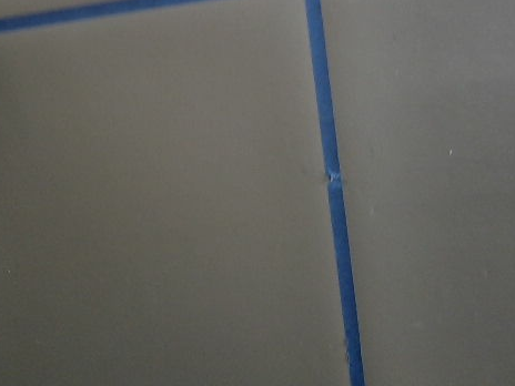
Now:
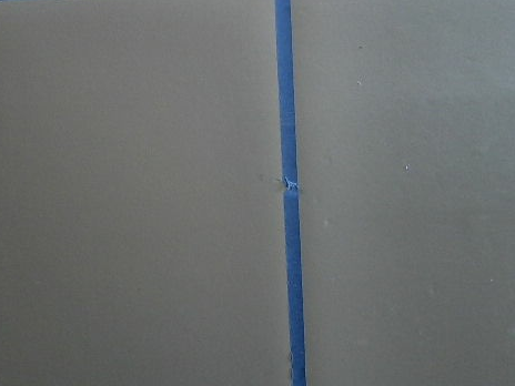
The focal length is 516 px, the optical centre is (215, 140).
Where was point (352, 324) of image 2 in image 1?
[405, 308]
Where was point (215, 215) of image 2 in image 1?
[263, 210]
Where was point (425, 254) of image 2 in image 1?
[476, 237]
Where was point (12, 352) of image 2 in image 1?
[87, 343]
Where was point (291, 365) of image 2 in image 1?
[347, 349]
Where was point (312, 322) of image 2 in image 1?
[365, 308]
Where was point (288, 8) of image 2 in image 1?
[318, 6]
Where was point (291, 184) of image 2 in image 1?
[334, 176]
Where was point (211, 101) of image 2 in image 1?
[250, 102]
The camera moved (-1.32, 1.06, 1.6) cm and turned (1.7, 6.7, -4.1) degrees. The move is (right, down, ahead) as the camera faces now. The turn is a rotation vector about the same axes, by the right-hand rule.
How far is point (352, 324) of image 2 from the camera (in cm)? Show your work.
Match in image 1: (405, 308)
Lens distortion: small
Corrected for the turn = (405, 308) rotated by (-1.7, -6.7, 4.1) degrees = (328, 330)
Parallax in x = 328 − 352 = -24 px
Pixels from centre = 328 − 215 = 113 px
Depth = (focal length × move right − pixels from centre × move ahead) / parallax = (516 × (-1.32) − 113 × 1.6) / (-24) = (-681.12 − 180.8) / (-24) = -861.92 / (-24) = 35.9 cm
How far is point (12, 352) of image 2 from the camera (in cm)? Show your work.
Match in image 1: (87, 343)
Lens distortion: small
Corrected for the turn = (87, 343) rotated by (-1.7, -6.7, 4.1) degrees = (3, 357)
Parallax in x = 3 − 12 = -9 px, too small to triangulate
Depth by eye ≈ 34.9 cm
